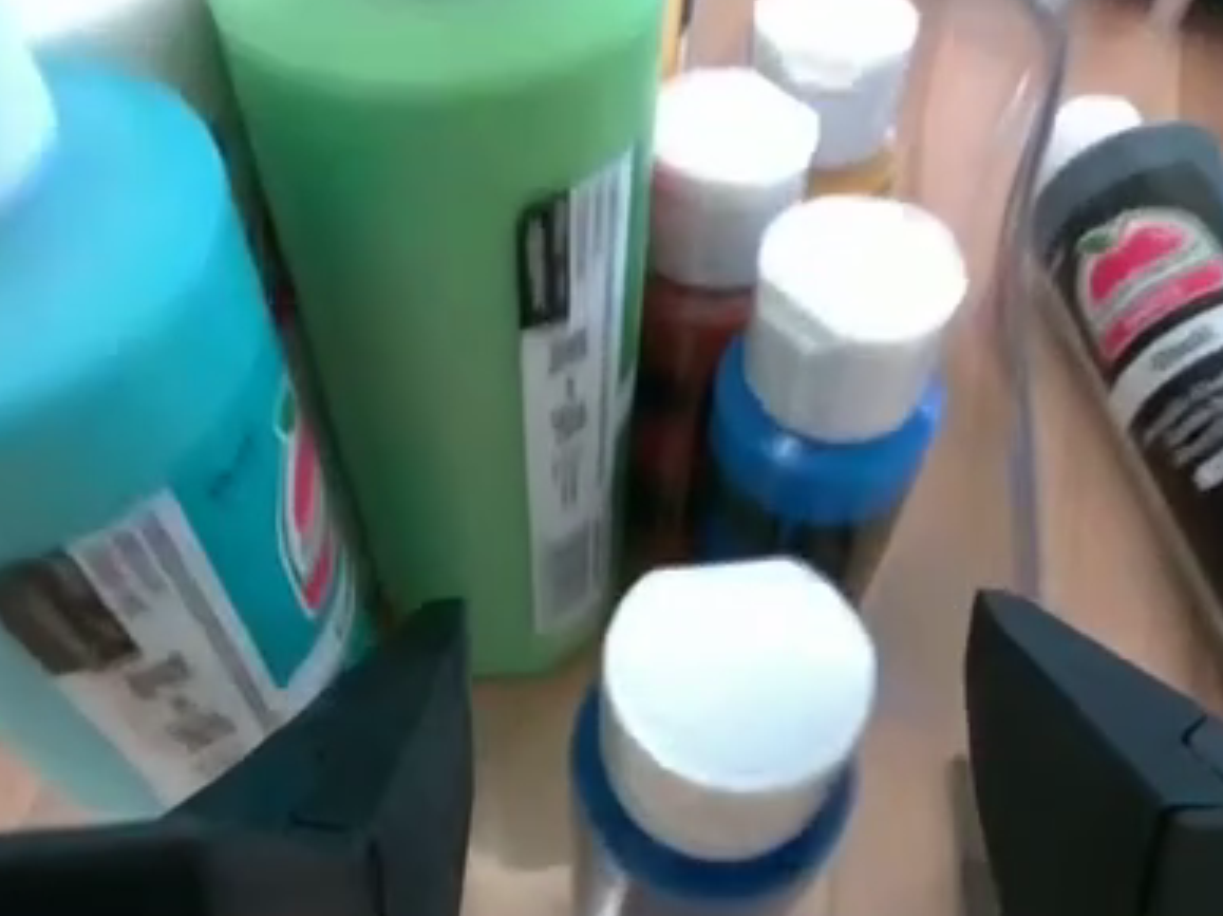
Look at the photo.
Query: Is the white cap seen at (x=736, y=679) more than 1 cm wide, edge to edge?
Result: Yep
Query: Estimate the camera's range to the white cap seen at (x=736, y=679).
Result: 10.0 cm
